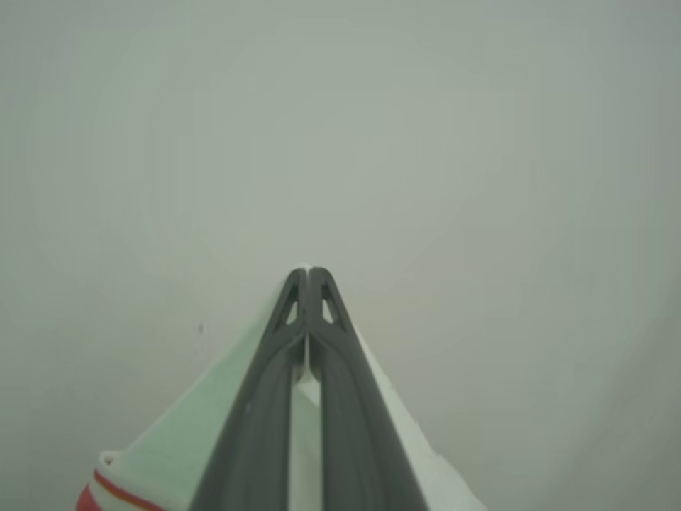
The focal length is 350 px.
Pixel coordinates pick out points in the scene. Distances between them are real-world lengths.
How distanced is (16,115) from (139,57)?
0.105 m

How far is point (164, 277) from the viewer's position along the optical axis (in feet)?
0.967

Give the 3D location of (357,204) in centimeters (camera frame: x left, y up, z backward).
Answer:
(-1.6, 5.3, -35.6)

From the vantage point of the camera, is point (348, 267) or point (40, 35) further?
point (348, 267)

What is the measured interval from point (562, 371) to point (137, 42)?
68.0 centimetres

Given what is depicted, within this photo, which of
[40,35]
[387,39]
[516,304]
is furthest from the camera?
[516,304]

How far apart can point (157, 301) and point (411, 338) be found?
0.289 meters

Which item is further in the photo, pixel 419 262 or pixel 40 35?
pixel 419 262

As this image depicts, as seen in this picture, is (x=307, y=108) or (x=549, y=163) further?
(x=549, y=163)

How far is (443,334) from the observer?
437mm

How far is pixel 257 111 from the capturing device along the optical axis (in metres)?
0.302

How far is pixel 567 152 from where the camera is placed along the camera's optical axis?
0.446 metres

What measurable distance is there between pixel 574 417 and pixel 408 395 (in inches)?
14.23

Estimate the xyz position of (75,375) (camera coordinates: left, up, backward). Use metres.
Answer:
(0.243, -0.110, -0.277)

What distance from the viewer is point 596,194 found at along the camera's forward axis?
1.577ft

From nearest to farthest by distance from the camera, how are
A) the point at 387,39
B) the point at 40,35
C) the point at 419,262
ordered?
the point at 40,35, the point at 387,39, the point at 419,262

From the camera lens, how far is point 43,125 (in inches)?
9.41

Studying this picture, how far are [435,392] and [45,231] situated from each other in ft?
1.526

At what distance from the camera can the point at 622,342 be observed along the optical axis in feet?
1.921

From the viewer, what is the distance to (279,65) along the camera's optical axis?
11.90 inches

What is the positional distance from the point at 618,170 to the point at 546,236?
5.47 inches

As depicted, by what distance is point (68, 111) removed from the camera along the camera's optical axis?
0.245 metres

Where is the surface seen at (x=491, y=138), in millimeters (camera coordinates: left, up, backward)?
(-168, 131, -403)
